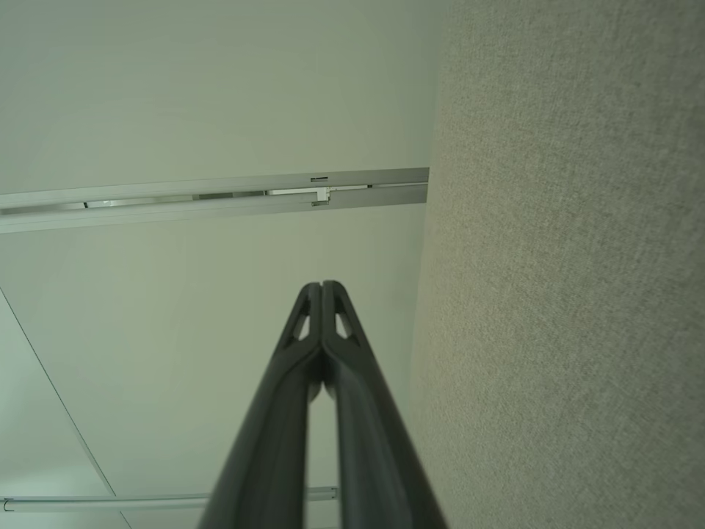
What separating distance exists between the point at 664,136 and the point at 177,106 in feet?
2.057

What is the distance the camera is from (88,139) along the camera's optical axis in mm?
567

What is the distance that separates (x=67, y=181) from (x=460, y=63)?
0.655m

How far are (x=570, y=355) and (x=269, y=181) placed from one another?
56.1 cm

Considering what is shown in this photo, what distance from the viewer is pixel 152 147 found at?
593mm

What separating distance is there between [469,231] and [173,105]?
526 mm

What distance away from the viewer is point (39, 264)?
648mm

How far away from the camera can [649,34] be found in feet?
0.498

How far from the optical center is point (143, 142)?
588 millimetres

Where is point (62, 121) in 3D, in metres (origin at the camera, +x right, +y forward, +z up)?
(-0.481, 0.547, 0.239)

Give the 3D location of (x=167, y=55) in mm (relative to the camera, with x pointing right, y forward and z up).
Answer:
(-290, 538, 330)

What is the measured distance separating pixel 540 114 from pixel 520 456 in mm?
211

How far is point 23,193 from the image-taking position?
58.1 cm

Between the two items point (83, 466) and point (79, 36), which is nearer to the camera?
point (79, 36)

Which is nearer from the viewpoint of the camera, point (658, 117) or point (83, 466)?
point (658, 117)

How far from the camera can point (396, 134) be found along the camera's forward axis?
0.656 meters

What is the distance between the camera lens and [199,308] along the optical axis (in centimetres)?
74.3

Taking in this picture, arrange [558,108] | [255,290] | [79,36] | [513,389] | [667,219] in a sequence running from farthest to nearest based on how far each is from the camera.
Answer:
[255,290]
[79,36]
[513,389]
[558,108]
[667,219]

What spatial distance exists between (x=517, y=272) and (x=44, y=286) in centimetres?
84.0

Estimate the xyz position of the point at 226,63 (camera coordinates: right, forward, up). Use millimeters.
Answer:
(-201, 561, 323)

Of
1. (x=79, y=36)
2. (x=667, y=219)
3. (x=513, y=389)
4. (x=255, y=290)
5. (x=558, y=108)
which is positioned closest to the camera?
(x=667, y=219)

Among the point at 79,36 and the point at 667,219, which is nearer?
the point at 667,219

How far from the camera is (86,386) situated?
780 millimetres
